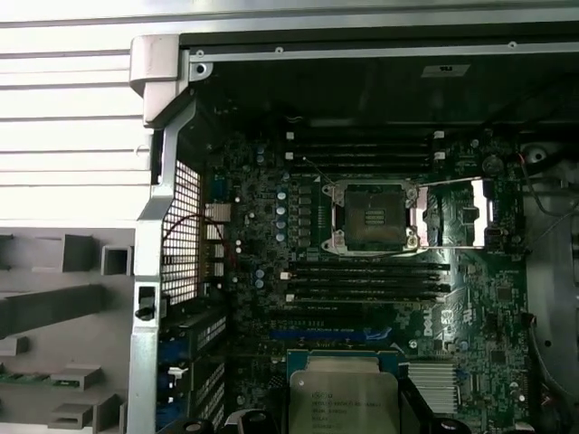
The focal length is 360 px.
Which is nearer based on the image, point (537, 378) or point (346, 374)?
point (346, 374)

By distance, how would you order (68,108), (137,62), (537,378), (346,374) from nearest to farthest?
1. (346,374)
2. (137,62)
3. (537,378)
4. (68,108)

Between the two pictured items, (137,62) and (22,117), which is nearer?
(137,62)

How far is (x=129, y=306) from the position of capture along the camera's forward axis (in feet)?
1.211

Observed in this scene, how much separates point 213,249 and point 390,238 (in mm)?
170

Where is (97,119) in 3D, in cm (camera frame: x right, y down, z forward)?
(-21.1, -11.3, 39.1)

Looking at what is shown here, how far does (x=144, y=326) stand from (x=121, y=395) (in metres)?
0.213

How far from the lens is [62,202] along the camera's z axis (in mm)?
388

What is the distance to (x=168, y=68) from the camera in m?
0.222

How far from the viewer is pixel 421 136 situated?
1.137 ft

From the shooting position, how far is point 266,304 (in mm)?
350

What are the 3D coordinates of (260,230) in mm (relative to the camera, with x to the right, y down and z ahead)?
(-28, 8, 356)

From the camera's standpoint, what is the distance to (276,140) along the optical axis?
0.359m

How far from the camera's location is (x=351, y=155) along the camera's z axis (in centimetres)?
35.2

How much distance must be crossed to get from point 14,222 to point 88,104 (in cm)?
15.5

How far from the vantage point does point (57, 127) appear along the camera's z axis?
39.6cm

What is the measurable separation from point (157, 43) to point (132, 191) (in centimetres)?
19.5

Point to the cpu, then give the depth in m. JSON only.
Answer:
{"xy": [342, 399], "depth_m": 0.140}
